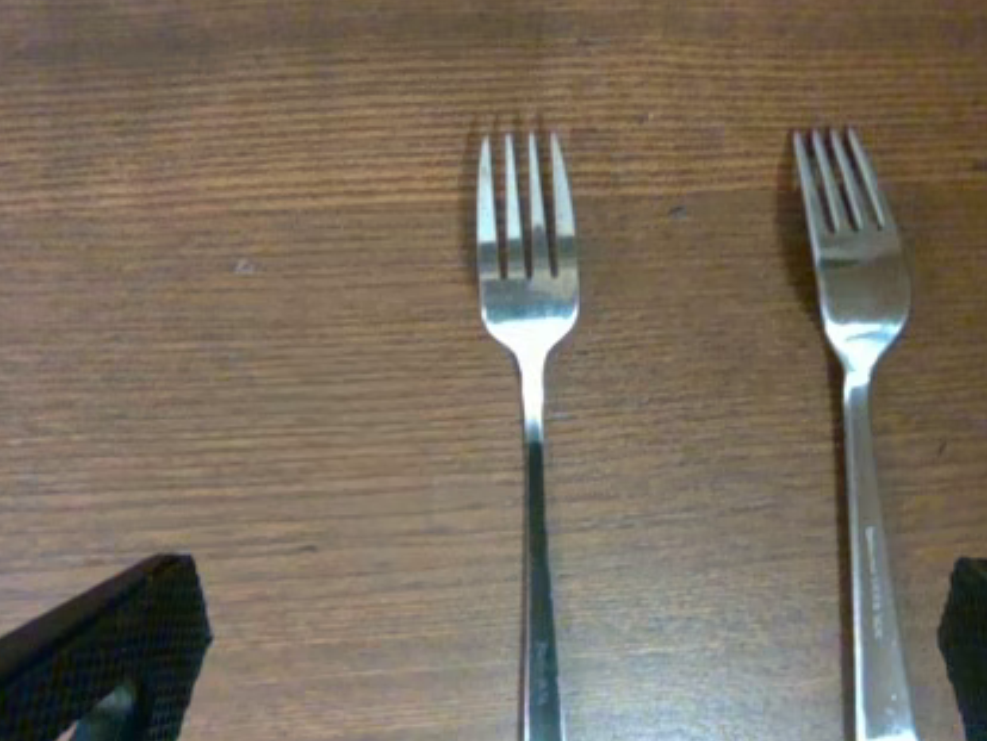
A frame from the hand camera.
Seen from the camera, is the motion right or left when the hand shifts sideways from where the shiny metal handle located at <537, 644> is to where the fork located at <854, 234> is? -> right
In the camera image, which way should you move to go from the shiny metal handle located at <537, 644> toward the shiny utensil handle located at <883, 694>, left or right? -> right
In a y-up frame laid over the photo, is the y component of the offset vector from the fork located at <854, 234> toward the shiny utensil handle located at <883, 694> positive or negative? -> negative
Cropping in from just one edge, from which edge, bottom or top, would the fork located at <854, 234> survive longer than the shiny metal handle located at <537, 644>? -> bottom
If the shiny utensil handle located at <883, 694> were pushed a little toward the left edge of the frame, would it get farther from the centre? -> no
